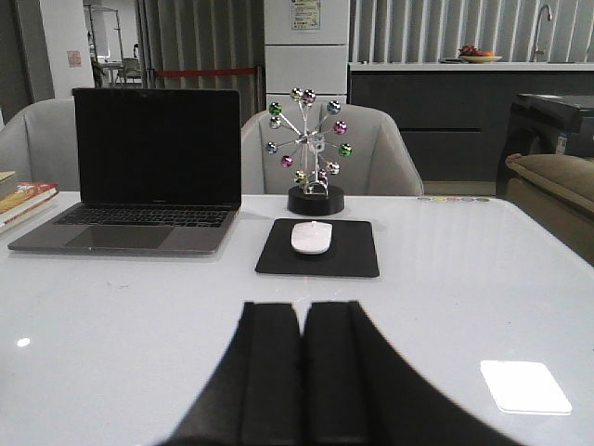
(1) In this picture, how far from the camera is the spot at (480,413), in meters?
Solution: Roughly 0.362 m.
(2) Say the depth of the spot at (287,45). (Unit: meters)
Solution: The depth is 3.096 m.
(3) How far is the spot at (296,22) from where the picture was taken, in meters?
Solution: Maybe 3.038 m.
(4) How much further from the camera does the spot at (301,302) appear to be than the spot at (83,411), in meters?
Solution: Just about 0.154 m.
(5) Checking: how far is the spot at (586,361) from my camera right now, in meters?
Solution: Approximately 0.421 m.
